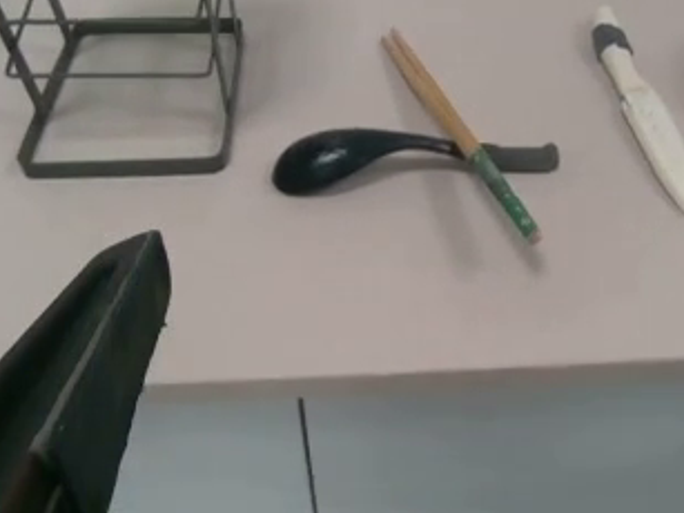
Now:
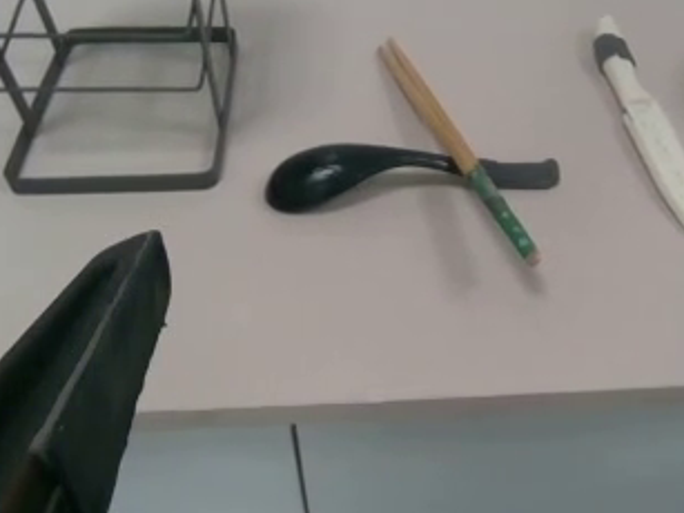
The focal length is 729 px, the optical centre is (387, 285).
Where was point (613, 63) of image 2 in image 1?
[611, 52]
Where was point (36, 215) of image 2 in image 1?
[49, 199]
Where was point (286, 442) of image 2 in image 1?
[293, 417]
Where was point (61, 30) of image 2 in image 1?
[71, 18]
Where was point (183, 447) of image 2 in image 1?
[194, 422]
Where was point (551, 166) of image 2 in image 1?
[551, 150]
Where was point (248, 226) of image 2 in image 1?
[255, 209]
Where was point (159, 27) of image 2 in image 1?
[167, 18]
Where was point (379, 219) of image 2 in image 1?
[384, 202]
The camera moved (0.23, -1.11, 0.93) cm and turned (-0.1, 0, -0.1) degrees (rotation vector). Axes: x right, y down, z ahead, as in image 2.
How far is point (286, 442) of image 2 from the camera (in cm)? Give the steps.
Same point in image 1: (293, 417)
Lens distortion: small
With the camera's turn undone = (293, 417) rotated by (0.1, 0, 0.1) degrees = (293, 416)
Shift in y = 416 - 442 = -26 px
Pixels from centre = 416 - 285 = 131 px
Depth = (focal length × move down - pixels from centre × move ahead) / shift = (729 × (-1.11) - 131 × 0.93) / (-26) = (-809.19 - 121.83) / (-26) = -931.02 / (-26) = 35.8 cm
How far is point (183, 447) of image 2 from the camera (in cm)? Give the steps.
Same point in image 1: (194, 422)
Lens distortion: small
With the camera's turn undone = (194, 422) rotated by (0.1, 0, 0.1) degrees = (194, 420)
Shift in y = 420 - 447 = -27 px
Pixels from centre = 420 - 285 = 135 px
Depth = (focal length × move down - pixels from centre × move ahead) / shift = (729 × (-1.11) - 135 × 0.93) / (-27) = (-809.19 - 125.55) / (-27) = -934.74 / (-27) = 34.6 cm
